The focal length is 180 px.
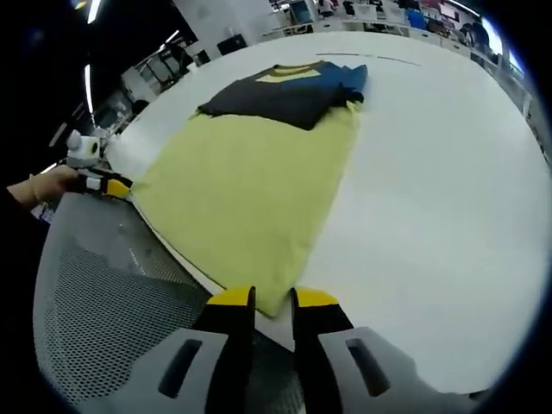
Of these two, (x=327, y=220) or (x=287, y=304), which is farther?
(x=327, y=220)

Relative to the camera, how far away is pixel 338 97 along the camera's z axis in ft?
0.650

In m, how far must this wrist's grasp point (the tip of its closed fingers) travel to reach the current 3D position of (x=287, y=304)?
0.017

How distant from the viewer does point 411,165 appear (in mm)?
131

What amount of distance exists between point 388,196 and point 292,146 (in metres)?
0.112

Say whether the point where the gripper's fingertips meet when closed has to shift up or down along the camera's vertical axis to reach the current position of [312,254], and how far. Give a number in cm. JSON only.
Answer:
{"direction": "up", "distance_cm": 2.1}

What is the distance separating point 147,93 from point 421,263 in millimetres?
6897

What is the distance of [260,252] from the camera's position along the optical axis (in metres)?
0.143

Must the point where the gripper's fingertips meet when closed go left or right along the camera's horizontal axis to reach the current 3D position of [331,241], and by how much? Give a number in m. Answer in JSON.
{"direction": "right", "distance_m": 0.032}

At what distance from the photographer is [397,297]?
0.296ft

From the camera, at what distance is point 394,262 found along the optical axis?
10.3 centimetres

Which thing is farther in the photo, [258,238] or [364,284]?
[258,238]

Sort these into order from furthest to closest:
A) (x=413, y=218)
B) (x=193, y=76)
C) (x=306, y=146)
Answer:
(x=193, y=76), (x=306, y=146), (x=413, y=218)

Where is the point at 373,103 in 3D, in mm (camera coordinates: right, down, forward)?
(136, -141, 191)

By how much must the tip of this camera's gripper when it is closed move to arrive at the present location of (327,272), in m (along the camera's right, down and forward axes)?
(0.027, -0.010, -0.009)

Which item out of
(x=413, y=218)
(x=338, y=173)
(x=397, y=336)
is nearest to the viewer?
(x=397, y=336)

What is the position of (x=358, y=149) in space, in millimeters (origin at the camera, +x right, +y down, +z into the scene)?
(85, -58, 162)

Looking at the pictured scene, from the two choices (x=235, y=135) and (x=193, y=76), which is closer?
(x=235, y=135)

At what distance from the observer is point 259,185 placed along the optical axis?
7.04 inches

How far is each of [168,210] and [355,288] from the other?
0.231 metres

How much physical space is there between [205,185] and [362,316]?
0.678ft

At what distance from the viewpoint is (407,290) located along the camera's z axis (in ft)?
0.293

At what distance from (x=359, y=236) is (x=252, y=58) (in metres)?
0.798

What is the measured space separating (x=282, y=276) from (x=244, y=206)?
0.076 meters

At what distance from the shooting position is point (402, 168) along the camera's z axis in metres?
0.134

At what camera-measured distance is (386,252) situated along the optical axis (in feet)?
0.357

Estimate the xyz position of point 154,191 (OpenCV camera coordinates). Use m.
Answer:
(-0.197, -0.028, 0.260)
